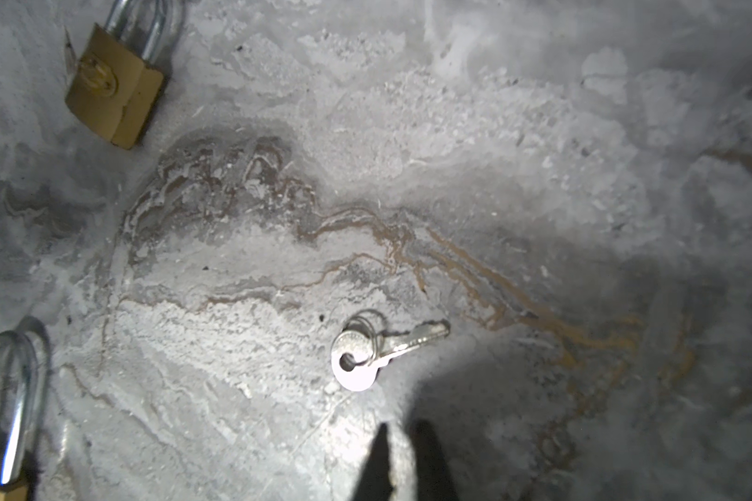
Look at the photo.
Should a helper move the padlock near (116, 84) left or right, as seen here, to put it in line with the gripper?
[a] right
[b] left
[a] right

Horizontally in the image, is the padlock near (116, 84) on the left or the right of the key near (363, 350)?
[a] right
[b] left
[b] left

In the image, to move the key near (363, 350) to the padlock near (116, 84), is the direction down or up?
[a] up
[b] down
[a] up

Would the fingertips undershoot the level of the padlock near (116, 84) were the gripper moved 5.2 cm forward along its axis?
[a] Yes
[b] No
[a] Yes

